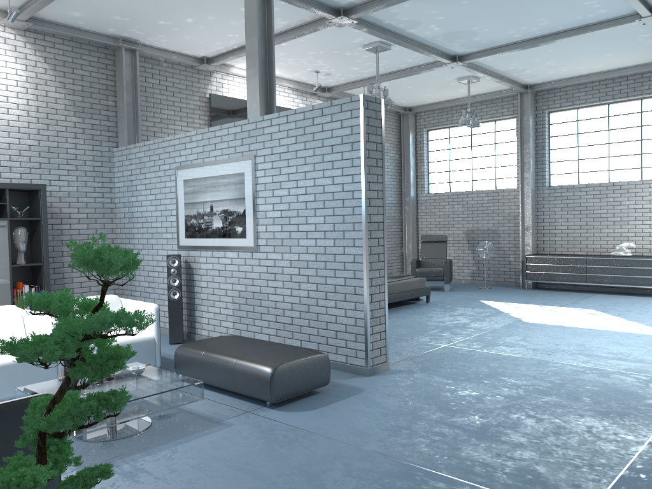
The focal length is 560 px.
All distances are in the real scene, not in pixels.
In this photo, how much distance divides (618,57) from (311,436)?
866 cm

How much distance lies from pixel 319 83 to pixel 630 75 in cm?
556

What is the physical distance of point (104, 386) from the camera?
12.6ft

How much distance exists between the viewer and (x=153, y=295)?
24.4ft

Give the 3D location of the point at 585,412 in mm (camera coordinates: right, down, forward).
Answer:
(1823, 1183, 3967)

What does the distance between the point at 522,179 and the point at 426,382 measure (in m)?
7.55

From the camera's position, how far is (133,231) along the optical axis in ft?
25.3

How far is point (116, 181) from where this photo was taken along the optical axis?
797 centimetres

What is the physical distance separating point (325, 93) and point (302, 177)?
5.83 metres

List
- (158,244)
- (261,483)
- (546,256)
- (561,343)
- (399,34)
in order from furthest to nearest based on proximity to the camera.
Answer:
(546,256)
(399,34)
(158,244)
(561,343)
(261,483)

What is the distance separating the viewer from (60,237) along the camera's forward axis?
745 centimetres

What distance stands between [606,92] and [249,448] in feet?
32.0

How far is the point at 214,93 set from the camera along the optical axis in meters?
9.07

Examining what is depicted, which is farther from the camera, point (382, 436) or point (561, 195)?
point (561, 195)

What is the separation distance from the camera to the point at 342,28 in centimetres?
764

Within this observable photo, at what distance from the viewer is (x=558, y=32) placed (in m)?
7.93

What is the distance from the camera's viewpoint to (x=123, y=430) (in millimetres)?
3797

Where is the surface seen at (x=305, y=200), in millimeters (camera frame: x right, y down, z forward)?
(-194, -423, 5472)

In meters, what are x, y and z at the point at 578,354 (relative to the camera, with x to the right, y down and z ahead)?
(2.54, 1.11, 5.68)

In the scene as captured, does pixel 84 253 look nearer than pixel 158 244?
Yes

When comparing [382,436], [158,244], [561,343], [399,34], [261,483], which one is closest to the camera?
[261,483]

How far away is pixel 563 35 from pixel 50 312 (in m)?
8.03

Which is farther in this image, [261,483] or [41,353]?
[261,483]
